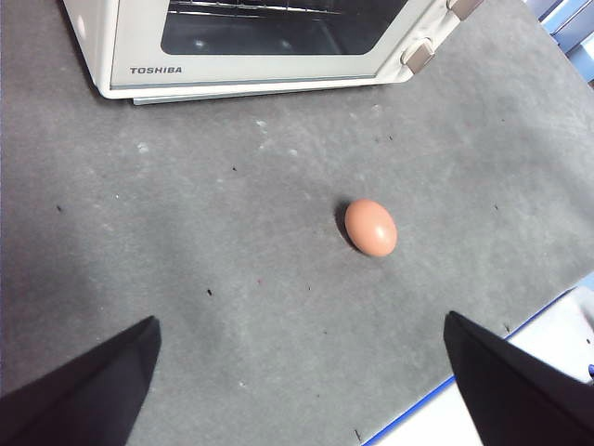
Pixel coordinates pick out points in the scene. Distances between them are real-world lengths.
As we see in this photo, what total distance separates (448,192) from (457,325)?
435 millimetres

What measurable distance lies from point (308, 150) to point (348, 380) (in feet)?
0.76

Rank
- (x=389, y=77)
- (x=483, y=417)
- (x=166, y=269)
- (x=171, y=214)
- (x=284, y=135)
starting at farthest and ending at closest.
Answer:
(x=389, y=77), (x=284, y=135), (x=171, y=214), (x=166, y=269), (x=483, y=417)

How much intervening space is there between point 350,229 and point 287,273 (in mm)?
77

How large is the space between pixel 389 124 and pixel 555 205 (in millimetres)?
288

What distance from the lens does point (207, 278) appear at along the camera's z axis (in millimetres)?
334

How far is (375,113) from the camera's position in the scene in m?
0.53

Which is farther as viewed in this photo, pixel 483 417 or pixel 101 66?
pixel 101 66

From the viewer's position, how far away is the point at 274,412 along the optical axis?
0.31m

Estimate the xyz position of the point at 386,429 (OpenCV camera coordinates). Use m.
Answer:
(0.067, 0.167, 0.343)

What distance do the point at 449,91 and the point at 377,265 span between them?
34.7cm

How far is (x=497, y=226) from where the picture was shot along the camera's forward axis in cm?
53.2

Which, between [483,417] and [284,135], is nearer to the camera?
[483,417]

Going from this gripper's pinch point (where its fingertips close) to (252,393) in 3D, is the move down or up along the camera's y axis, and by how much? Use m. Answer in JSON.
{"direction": "down", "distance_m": 0.095}

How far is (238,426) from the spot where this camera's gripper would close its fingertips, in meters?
0.21

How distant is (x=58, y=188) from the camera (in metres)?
0.32

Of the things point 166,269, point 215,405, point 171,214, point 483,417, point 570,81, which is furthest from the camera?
point 570,81

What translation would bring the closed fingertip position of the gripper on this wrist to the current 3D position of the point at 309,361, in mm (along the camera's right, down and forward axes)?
(3, 82, 218)

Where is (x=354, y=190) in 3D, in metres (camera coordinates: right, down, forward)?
(0.053, -0.035, 0.450)

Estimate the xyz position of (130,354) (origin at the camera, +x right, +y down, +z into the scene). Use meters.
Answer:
(-0.043, 0.032, 0.105)

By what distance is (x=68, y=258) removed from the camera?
11.66 inches

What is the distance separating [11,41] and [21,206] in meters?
0.16

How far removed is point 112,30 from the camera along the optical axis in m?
0.28

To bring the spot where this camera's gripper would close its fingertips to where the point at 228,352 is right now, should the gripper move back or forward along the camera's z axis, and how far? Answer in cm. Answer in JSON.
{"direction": "forward", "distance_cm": 19.3}

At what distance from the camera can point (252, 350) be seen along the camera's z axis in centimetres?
32.5

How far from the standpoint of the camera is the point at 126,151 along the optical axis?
35.3 centimetres

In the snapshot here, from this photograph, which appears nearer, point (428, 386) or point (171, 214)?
point (171, 214)
